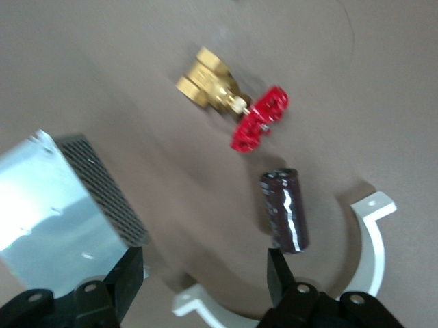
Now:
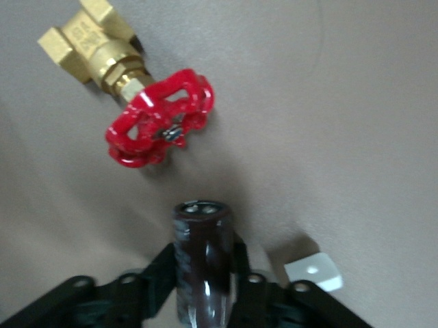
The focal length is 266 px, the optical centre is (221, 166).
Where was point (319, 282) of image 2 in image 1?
[378, 209]
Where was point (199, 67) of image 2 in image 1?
[270, 79]
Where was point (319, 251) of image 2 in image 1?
[376, 190]
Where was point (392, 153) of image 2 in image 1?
[423, 109]
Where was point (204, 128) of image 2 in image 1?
[280, 119]
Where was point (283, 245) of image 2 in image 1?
[348, 191]
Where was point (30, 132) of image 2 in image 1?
[169, 143]
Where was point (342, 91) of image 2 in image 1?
[375, 72]
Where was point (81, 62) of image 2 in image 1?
[204, 95]
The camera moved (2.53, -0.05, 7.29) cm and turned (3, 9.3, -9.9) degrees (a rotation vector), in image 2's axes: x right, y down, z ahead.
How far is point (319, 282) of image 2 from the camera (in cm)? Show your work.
Match in image 1: (378, 209)
Lens distortion: small
With the camera's turn undone = (378, 209) rotated by (-3, -9.3, 9.9) degrees = (316, 241)
Parallax in y = 241 − 282 = -41 px
Pixels from centre = 241 − 166 = 75 px
Depth = (focal length × move down − pixels from centre × move ahead) / parallax = (266 × (-0.05) − 75 × 7.29) / (-41) = (-13.3 − 546.75) / (-41) = -560.05 / (-41) = 13.7 cm
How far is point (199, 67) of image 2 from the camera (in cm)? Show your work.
Match in image 1: (270, 79)
Lens distortion: small
With the camera's turn undone = (270, 79) rotated by (-3, -9.3, 9.9) degrees = (239, 101)
Parallax in x = 239 − 199 = 40 px
Pixels from centre = 239 − 221 = 18 px
Depth = (focal length × move right − pixels from centre × move ahead) / parallax = (266 × 2.53 − 18 × 7.29) / 40 = (672.98 − 131.22) / 40 = 541.76 / 40 = 13.5 cm
